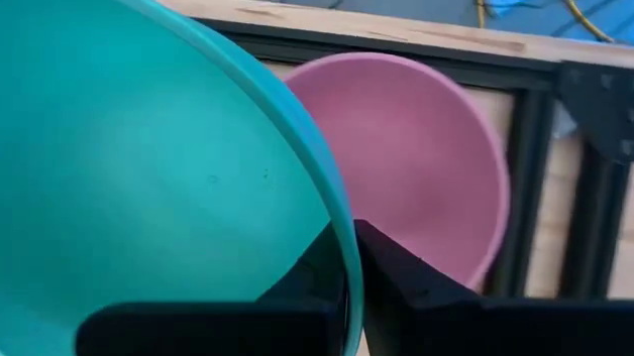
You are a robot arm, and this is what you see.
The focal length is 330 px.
- Find a pink bowl and give the pixel. Format: JSON
- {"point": [410, 159]}
- How far back from the lens is the surface at (385, 272) in inches? A rough figure will do. Format: JSON
- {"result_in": 3}
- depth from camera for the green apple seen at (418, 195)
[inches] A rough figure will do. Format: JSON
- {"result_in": null}
- Camera-to-surface at (506, 280) range in inches? A rough figure will do. Format: JSON
- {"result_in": 9}
